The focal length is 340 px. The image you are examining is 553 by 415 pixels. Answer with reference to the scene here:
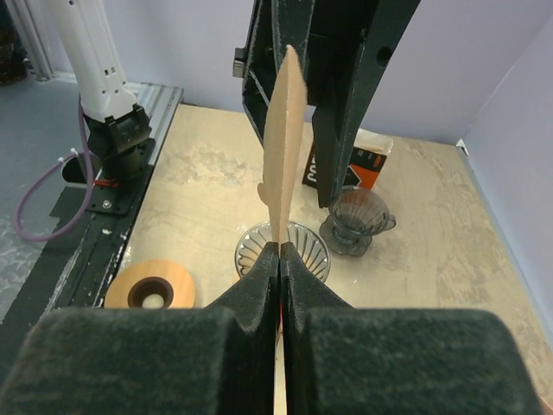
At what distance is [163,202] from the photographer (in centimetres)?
60.9

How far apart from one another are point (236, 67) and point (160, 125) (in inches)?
22.61

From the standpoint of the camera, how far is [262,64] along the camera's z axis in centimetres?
19.1

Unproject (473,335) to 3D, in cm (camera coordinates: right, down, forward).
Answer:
(1.8, 1.2, 3.2)

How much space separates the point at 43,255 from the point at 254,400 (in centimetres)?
56.3

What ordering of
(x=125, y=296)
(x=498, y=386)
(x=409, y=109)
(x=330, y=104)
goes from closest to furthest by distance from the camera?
(x=498, y=386) → (x=330, y=104) → (x=125, y=296) → (x=409, y=109)

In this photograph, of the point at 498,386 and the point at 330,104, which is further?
the point at 330,104

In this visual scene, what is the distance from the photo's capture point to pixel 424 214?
699 millimetres

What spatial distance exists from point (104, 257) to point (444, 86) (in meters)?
0.807

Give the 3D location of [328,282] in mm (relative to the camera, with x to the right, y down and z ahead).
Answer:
(77, 116, 562)

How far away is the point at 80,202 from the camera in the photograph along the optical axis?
56.6cm

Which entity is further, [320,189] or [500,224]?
[500,224]

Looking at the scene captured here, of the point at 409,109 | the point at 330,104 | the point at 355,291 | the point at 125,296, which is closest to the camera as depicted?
the point at 330,104

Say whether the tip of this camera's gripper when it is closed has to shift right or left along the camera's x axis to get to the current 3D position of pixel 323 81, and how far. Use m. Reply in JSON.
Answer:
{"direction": "right", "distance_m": 0.026}

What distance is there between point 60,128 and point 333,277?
0.612 metres

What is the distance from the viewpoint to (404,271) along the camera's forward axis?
600 millimetres

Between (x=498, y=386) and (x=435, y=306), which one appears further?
(x=435, y=306)

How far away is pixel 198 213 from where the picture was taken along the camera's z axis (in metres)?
0.605

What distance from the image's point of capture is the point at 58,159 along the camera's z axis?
0.622 m

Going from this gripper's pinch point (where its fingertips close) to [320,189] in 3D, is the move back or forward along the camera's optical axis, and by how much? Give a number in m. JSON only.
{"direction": "forward", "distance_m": 0.044}

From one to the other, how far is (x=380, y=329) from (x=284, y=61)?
4.27 inches

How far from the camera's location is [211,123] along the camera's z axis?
2.531ft

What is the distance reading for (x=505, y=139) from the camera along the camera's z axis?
756mm

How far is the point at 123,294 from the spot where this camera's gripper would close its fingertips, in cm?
39.7

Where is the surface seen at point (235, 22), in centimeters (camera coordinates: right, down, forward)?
(-9.8, -39.3, 70.1)

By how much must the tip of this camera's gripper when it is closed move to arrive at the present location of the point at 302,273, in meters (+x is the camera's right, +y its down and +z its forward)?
(0.007, 0.003, -0.046)

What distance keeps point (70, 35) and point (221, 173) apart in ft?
1.083
